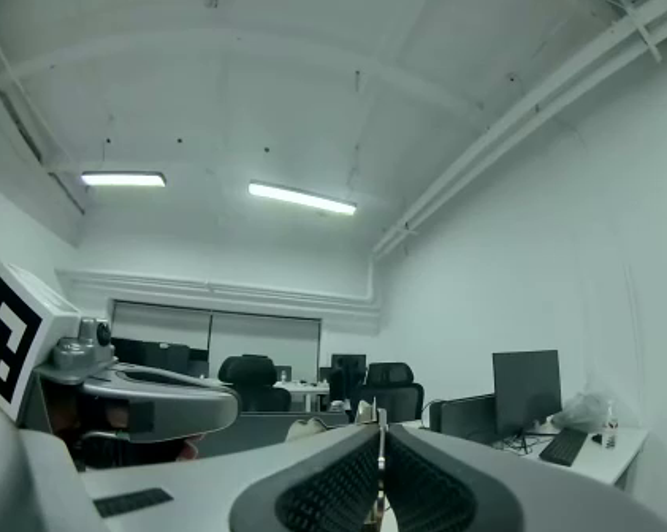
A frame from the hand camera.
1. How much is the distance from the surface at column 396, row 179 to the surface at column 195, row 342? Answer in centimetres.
That's roughly 385.1 centimetres.
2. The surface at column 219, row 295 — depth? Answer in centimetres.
I'd estimate 374.4 centimetres.
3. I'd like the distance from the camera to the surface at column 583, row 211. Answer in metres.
Roughly 1.056 metres from the viewpoint.
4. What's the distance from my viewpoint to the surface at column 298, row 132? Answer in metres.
2.590 metres from the camera.
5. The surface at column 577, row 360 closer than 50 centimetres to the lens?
nope
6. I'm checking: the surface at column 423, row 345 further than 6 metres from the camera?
nope
